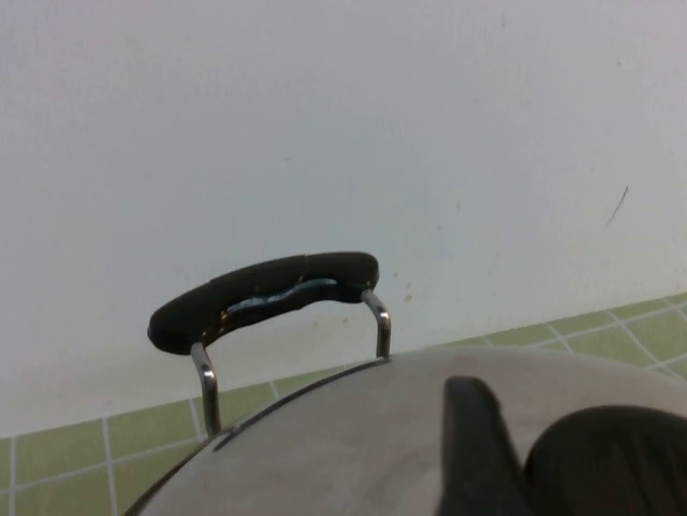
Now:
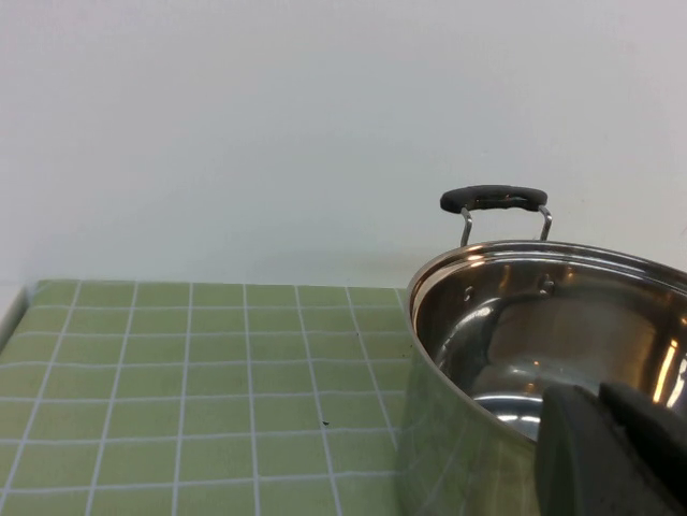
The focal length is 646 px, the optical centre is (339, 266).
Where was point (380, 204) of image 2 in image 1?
[123, 286]
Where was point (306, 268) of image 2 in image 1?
[22, 410]
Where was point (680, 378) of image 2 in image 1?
out of view
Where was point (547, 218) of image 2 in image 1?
[381, 318]
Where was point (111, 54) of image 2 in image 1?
out of view
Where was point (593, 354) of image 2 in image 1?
out of view
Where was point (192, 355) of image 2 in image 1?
out of view
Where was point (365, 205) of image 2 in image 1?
[97, 293]
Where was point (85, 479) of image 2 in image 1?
out of view
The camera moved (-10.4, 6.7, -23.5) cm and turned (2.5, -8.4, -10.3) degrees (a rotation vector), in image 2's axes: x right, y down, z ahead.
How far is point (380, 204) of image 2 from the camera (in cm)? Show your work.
Same point in image 1: (123, 286)
Lens distortion: small
Corrected for the turn = (123, 286) rotated by (-2.5, 8.4, 10.3) degrees = (221, 284)
Disparity in x = 221 - 380 = -159 px
Pixels from centre = 221 - 339 = -118 px
Depth = (focal length * move right - pixels from centre * move ahead) / disparity = (646 * (-10.4) - (-118) * (-23.5)) / (-159) = (-6718.4 - 2773) / (-159) = -9491.4 / (-159) = 59.7 cm
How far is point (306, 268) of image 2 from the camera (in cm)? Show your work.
Same point in image 1: (22, 410)
Lens distortion: small
Corrected for the turn = (22, 410) rotated by (-2.5, 8.4, 10.3) degrees = (108, 382)
Disparity in x = 108 - 306 = -198 px
Pixels from centre = 108 - 339 = -231 px
Depth = (focal length * move right - pixels from centre * move ahead) / disparity = (646 * (-10.4) - (-231) * (-23.5)) / (-198) = (-6718.4 - 5428.5) / (-198) = -12146.9 / (-198) = 61.3 cm
